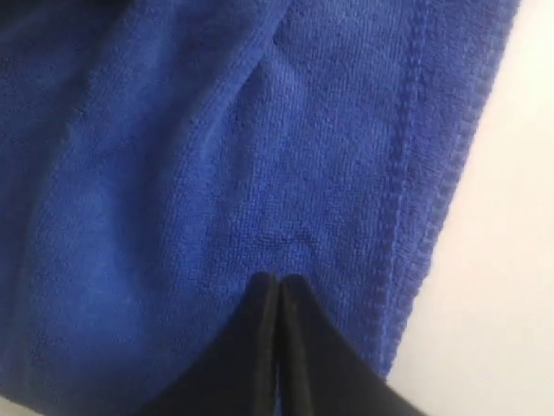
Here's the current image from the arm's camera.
Judge whether the spot at column 101, row 107 lies more than 6cm away from the camera. Answer: yep
Measure how far the spot at column 101, row 107 and the spot at column 300, row 40 are from each other. Use cm. A rough figure will do. Answer: 7cm
Distance of the spot at column 336, row 123 from the lens in cm? A rough figure will do. Answer: 15cm
Work out how far the spot at column 336, row 123 is from the spot at column 348, row 337. Use cm. A rough figure will do. Answer: 7cm
How far into the scene is the spot at column 56, row 226, counting from the camera in cm? A rough figure will do. Answer: 15cm
From the spot at column 482, row 339, how far is the spot at column 9, row 301 in cm? A rough figure will do. Answer: 15cm
